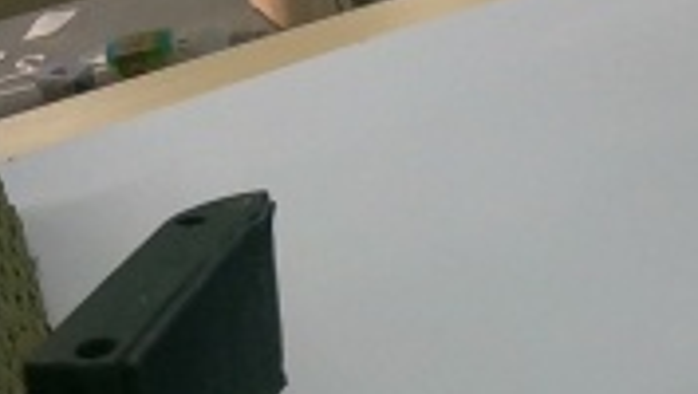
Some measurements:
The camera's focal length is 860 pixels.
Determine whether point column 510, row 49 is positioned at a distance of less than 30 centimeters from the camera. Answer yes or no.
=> no
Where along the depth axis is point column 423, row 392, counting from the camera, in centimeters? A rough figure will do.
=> 29 centimeters
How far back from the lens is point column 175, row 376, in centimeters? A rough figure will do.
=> 8 centimeters
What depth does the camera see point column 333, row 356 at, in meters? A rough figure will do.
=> 0.31 meters
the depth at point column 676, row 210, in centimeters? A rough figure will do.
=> 34 centimeters
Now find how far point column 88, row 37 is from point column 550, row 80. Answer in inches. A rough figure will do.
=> 83 inches
